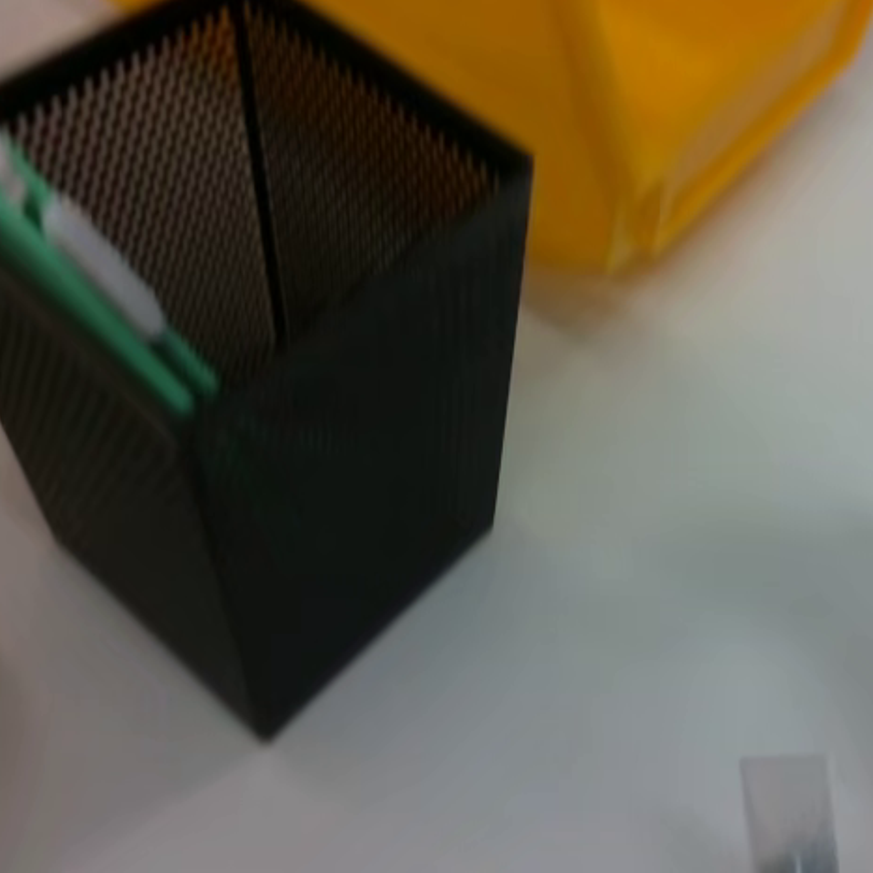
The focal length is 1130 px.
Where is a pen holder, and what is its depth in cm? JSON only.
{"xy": [300, 445], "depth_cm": 17.2}
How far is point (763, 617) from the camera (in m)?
0.260
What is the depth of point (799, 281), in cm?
32.3
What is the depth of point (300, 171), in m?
0.229
